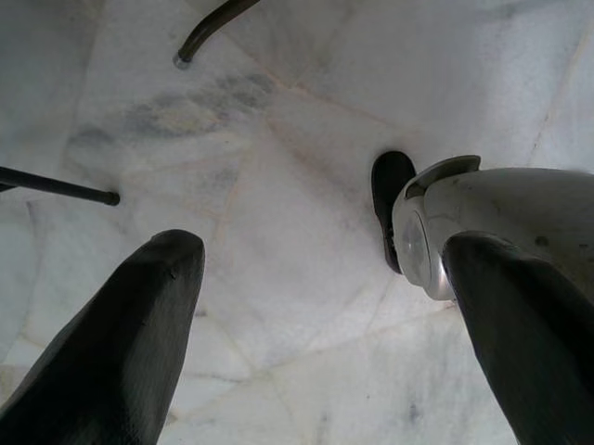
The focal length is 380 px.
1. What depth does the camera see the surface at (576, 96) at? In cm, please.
54 centimetres.
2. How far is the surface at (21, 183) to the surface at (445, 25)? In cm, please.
61 centimetres.
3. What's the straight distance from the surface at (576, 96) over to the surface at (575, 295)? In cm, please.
62 centimetres.
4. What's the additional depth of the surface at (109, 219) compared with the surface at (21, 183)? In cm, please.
18 centimetres.
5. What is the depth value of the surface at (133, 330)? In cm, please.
6 centimetres.
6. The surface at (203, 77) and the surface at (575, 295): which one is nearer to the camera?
The surface at (575, 295).
